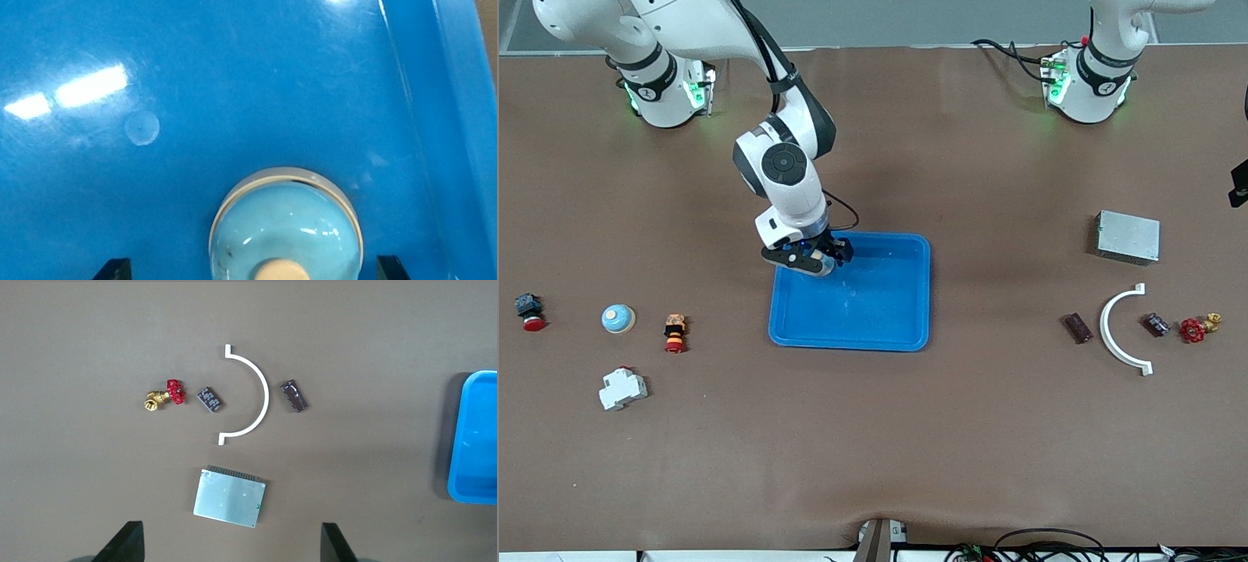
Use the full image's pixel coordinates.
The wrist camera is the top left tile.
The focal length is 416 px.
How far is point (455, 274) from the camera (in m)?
0.18
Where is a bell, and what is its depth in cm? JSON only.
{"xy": [286, 264], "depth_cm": 14.7}
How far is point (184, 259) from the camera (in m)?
0.19
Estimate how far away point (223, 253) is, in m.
0.16
